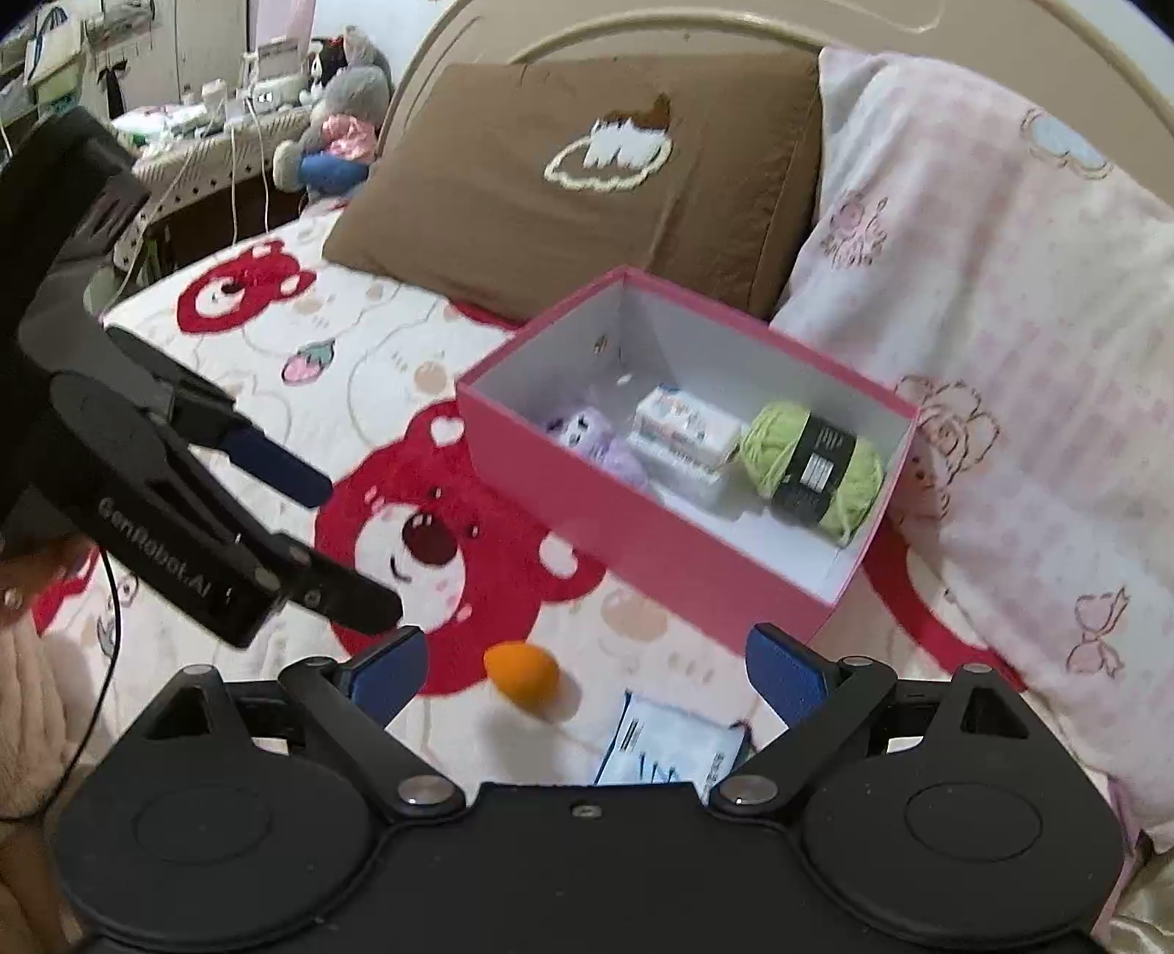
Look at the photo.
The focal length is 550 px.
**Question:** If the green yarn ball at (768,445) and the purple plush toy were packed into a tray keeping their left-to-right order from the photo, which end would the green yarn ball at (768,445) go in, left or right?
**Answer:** Right

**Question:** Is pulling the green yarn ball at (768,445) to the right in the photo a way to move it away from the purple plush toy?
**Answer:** Yes

